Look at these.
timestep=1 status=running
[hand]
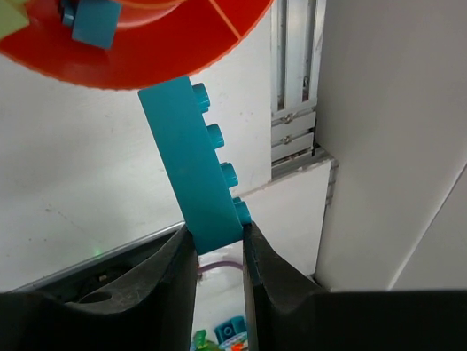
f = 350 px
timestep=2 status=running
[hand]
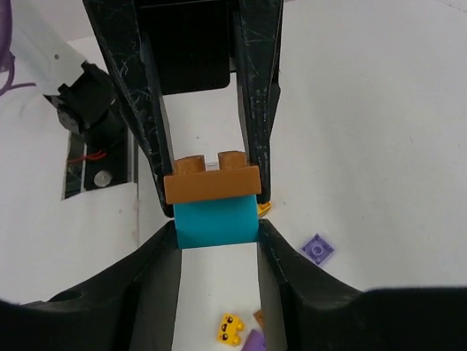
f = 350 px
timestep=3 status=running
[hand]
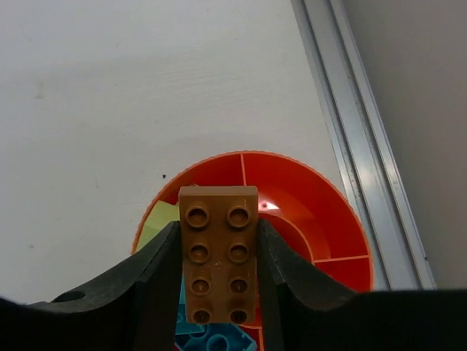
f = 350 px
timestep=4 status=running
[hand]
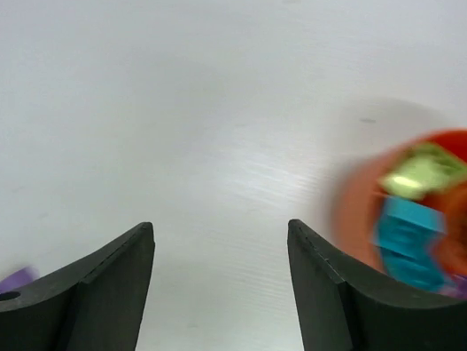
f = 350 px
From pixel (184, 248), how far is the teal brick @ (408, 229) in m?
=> approximately 0.191 metres
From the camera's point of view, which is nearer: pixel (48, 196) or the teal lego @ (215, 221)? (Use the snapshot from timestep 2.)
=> the teal lego @ (215, 221)
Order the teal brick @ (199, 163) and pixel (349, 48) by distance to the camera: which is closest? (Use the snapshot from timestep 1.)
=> the teal brick @ (199, 163)
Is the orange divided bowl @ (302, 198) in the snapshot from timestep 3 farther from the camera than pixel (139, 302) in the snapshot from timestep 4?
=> yep
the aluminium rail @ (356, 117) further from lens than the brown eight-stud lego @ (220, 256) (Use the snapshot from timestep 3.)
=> yep
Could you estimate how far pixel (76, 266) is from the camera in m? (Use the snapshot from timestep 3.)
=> approximately 0.295 metres
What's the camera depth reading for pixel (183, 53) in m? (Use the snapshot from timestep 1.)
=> approximately 0.177 metres
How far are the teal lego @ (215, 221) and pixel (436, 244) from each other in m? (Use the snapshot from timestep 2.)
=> approximately 0.412 metres
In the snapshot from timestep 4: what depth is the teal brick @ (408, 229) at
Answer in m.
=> approximately 0.231 metres
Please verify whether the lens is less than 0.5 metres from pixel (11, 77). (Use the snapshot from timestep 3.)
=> yep
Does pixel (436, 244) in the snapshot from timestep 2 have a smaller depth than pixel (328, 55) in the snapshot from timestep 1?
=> nope
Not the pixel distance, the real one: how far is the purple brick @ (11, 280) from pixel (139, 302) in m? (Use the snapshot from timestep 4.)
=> approximately 0.255 metres
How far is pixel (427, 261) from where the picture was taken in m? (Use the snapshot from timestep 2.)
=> approximately 0.432 metres
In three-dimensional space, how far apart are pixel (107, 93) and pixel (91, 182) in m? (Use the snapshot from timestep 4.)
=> approximately 0.086 metres
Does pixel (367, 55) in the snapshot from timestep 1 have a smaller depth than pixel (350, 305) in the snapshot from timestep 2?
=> nope
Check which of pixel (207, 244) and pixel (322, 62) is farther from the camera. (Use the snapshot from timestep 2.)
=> pixel (322, 62)
